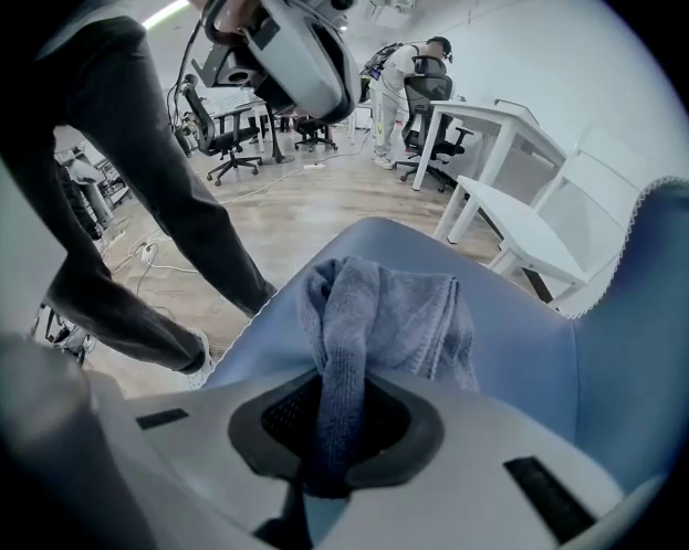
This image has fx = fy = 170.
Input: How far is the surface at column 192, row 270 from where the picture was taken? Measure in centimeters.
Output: Approximately 65.3 centimeters.
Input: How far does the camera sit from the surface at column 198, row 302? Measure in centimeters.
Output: Close to 56.1 centimeters.
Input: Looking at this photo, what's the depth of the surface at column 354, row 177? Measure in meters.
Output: About 1.417 meters from the camera.
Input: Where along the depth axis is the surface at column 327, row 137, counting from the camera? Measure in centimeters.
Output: Somewhere near 242.0 centimeters.
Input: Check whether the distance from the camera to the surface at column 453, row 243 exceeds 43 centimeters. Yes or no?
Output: Yes
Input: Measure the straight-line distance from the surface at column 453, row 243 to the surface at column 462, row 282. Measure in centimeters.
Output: About 94.1 centimeters apart.
